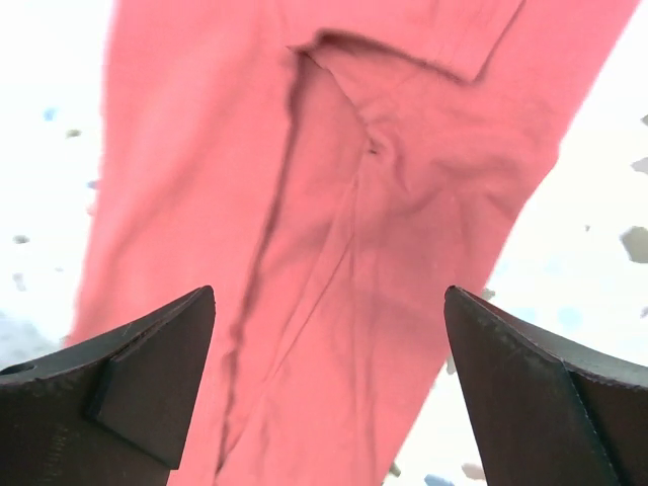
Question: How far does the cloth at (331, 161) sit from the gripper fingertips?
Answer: 100 mm.

